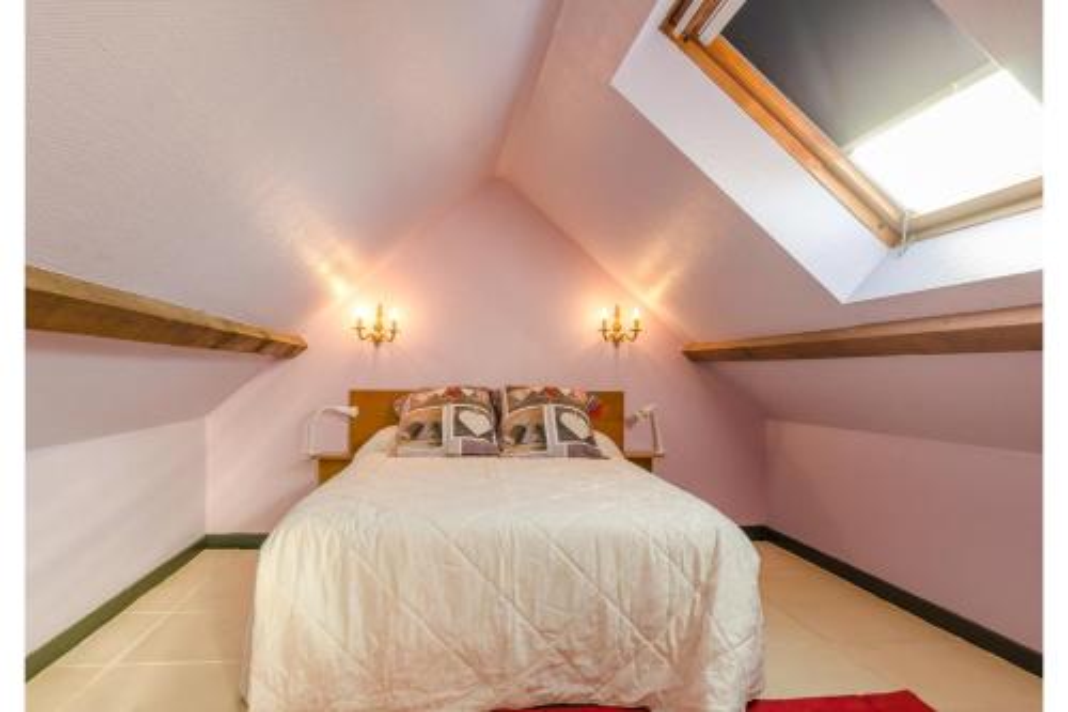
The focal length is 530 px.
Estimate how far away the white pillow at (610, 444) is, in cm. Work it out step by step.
Edge pixels: (595, 431), (617, 459)
Physical span ≈ 19.3 cm
Span in pixels = √((617 - 595)² + (459 - 431)²) = 36 px
Depth = focal length · physical span / span in pixels = 530 · 19.3 / 36 = 284.1 cm
